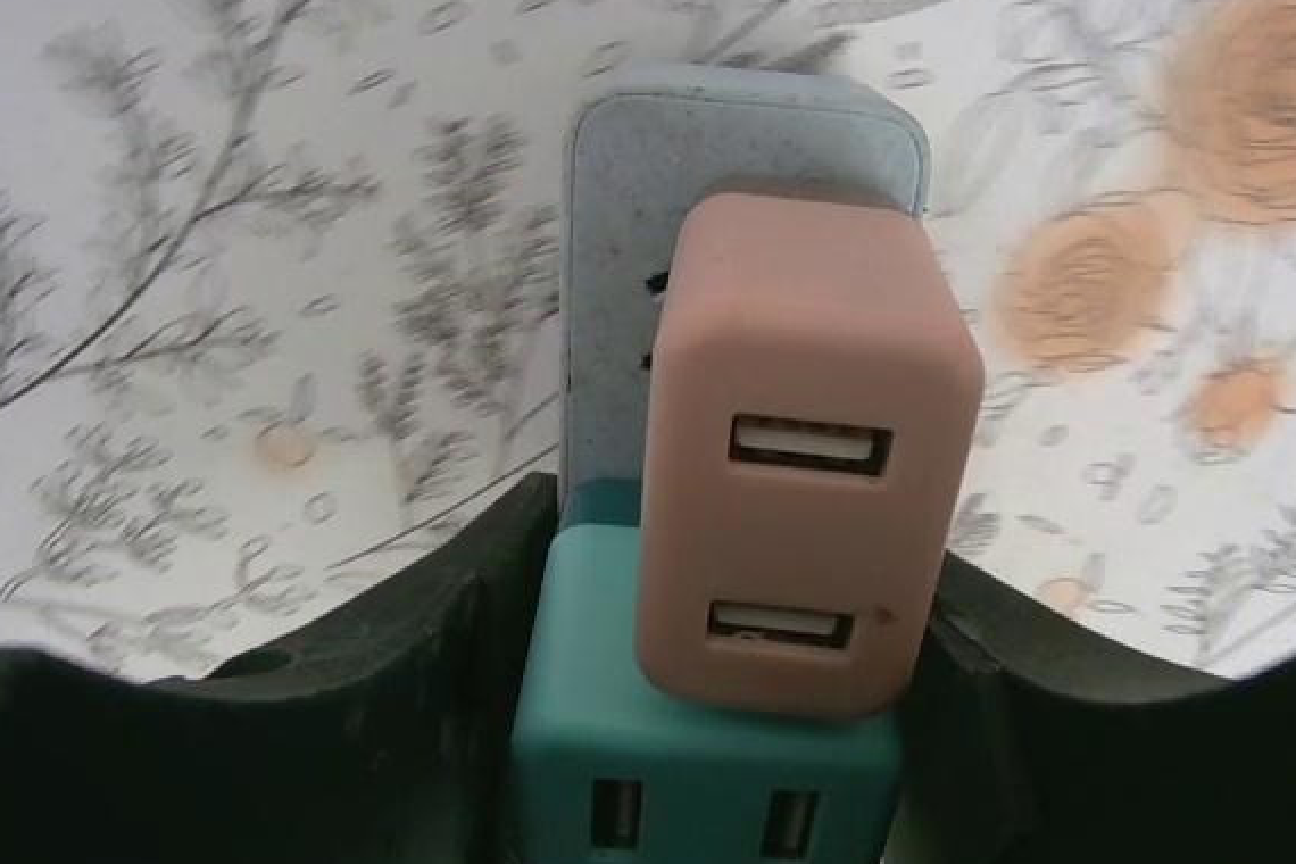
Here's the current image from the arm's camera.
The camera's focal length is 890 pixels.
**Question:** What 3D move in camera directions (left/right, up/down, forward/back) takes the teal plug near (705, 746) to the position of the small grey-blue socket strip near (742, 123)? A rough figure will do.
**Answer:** Right: 0 in, up: 3 in, forward: 1 in

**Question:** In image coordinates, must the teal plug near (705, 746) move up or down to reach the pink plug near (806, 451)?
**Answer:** Up

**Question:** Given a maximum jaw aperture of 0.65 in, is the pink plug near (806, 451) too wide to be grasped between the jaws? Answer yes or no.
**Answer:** Yes

